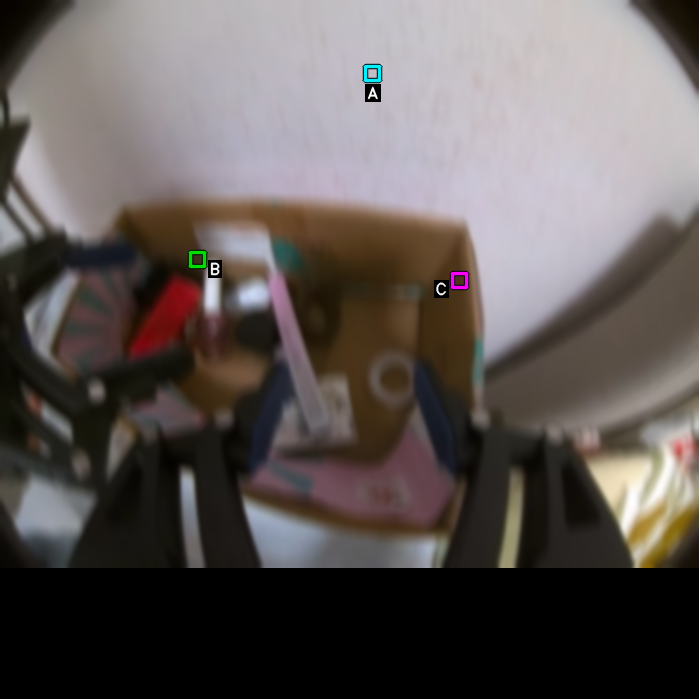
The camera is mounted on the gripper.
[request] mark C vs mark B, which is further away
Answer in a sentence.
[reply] Given mark C and mark B, the farther one from the lens is mark B.
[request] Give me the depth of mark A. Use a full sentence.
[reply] The distance between the camera and mark A comes out to 104 millimeters.
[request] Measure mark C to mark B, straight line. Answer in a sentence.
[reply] The estimated distance from mark B to mark C is 221 millimeters.
